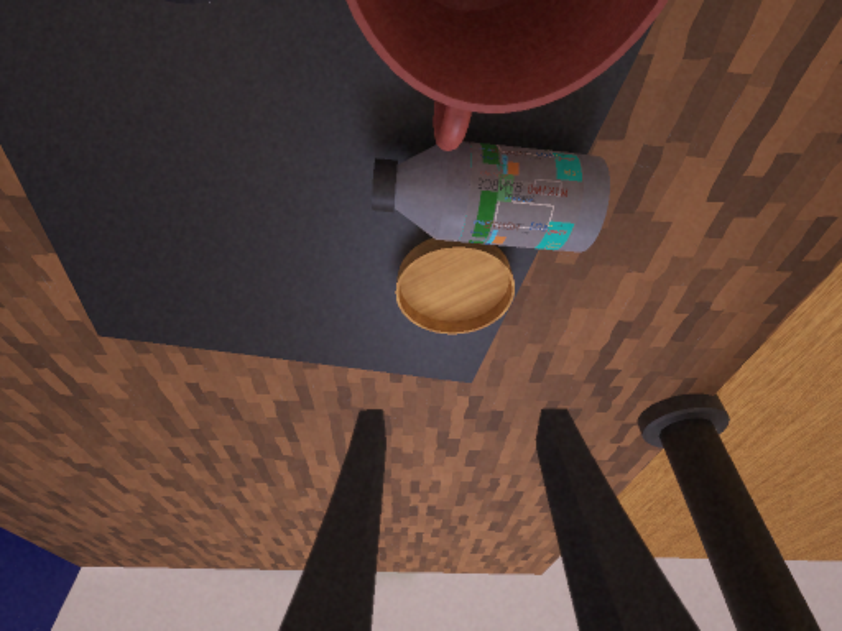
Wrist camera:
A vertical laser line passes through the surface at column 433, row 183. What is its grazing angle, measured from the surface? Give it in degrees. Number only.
42
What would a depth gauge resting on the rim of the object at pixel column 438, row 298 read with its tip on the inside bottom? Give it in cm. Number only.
1.3
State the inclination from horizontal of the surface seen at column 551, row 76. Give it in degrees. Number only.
90
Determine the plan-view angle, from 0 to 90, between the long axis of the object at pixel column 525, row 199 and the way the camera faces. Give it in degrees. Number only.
84
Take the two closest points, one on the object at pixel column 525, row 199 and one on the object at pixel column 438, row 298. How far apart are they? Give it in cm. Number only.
2.1
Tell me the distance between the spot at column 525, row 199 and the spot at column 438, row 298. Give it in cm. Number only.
13.9
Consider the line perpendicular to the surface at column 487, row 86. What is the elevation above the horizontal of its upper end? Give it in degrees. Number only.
0
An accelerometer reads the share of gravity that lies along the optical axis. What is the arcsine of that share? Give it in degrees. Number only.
44
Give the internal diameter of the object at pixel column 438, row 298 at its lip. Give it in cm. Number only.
8.8
